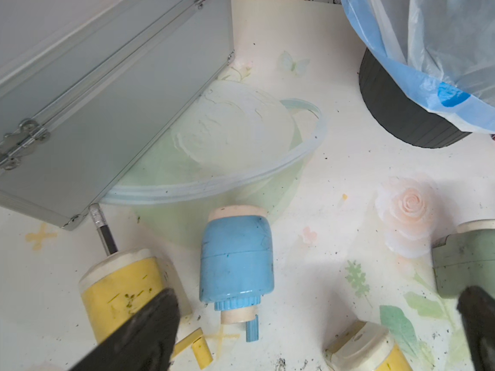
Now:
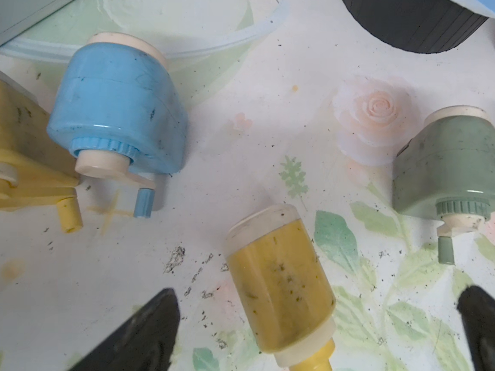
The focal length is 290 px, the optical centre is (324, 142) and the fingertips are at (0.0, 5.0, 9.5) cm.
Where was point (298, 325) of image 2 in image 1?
out of view
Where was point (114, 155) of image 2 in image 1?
[250, 307]
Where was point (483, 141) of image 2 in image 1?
out of view
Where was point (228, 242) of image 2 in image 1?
out of view
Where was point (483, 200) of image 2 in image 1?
out of view
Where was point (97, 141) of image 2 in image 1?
[241, 301]
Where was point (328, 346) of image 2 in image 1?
out of view
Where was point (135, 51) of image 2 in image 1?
[254, 218]
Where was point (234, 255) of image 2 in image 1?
out of view
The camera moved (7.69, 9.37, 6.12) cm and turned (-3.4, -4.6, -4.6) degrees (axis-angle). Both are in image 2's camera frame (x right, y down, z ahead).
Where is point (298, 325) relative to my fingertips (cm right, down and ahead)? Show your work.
Match in image 1: out of view, so can't triangulate
Depth ≈ 14.1 cm
Right of the camera ≈ -1.2 cm
Down from the camera ≈ 8.3 cm
From the fingertips = (right, down, depth) - fingertips = (-1.2, 8.3, 14.1) - (0.0, 5.0, 9.5) = (-1.2, 3.3, 4.6) cm
Between the fingers? no
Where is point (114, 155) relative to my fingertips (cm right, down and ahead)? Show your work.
Match in image 1: (250, 307)
Lens distortion: small
With the camera's turn undone = (250, 307) rotated by (3.4, 4.6, 4.6) degrees = (265, 277)
Disparity in x = 265 - 114 = 151 px
Pixels from centre = 265 - 324 = -59 px
Depth = (focal length * move right - pixels from centre * move ahead) / disparity = (290 * 7.69 - (-59) * 6.12) / 151 = (2230.1 - (-361.08)) / 151 = 2591.18 / 151 = 17.2 cm
Right of the camera = (x - centre x) * depth / focal length = (114 - 324) * 17.2 / 290 = -12.5 cm
Down from the camera = (y - centre y) * depth / focal length = (155 - 142) * 17.2 / 290 = 0.8 cm
From the fingertips = (right, down, depth) - fingertips = (-12.5, 0.8, 17.2) - (0.0, 5.0, 9.5) = (-12.5, -4.2, 7.7) cm
Between the fingers? no
